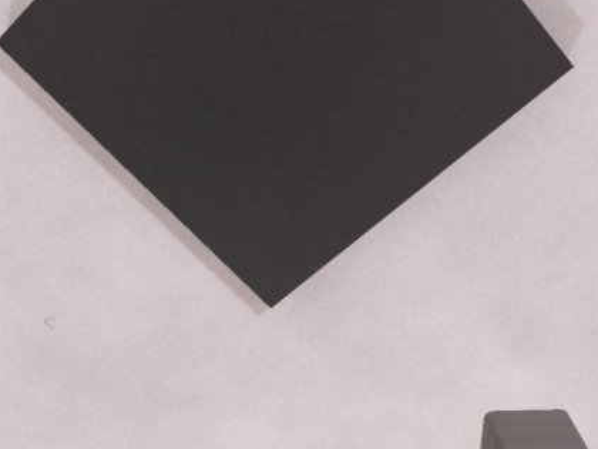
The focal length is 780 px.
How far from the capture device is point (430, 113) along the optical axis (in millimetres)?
156

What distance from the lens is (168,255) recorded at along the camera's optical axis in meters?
0.174

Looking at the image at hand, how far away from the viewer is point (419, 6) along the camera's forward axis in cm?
14.8

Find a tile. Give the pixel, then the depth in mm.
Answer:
(284, 64), 152 mm

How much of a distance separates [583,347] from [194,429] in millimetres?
95

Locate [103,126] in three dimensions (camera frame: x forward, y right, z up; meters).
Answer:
(0.157, -0.039, 0.020)

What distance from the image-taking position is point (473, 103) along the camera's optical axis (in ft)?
0.510

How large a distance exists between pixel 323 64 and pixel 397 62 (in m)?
0.014

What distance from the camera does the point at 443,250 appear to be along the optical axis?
6.85 inches

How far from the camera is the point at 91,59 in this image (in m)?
0.152

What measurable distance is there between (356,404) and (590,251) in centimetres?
6.4

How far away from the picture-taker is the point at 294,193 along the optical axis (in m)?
0.163

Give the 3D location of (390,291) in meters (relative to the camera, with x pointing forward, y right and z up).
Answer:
(0.178, 0.021, -0.015)

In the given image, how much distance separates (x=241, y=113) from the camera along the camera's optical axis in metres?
0.156

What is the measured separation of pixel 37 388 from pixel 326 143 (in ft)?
0.310
